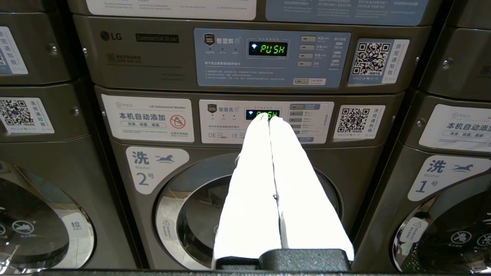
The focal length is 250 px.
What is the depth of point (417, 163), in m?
0.60
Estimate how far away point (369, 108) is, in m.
0.53
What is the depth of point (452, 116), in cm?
52.7
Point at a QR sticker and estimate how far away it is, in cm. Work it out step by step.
Pixel: (358, 117)
Edges: (336, 121), (379, 121)
Apparent span = 379 - 336 = 43 px
Actual span ~ 9.8 cm
Depth = focal length * actual span / apparent span = 250 * 9.8 / 43 = 57.0 cm
